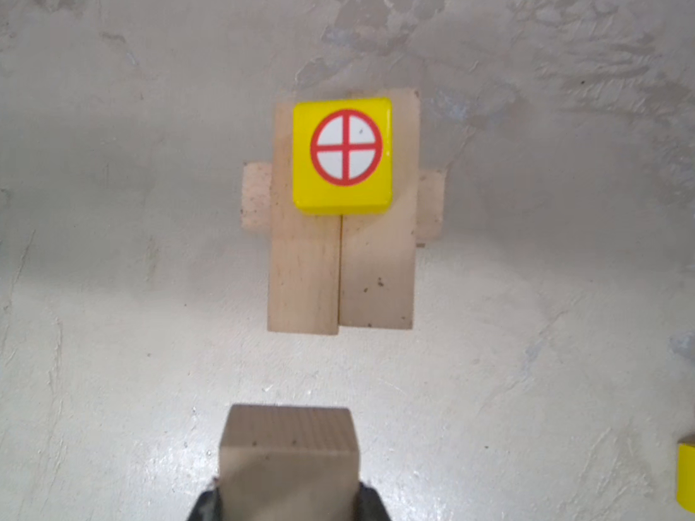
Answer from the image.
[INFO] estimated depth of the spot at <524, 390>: 24.3 centimetres
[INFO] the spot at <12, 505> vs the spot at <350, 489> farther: The spot at <12, 505>
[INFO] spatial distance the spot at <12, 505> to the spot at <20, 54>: 27.9 centimetres
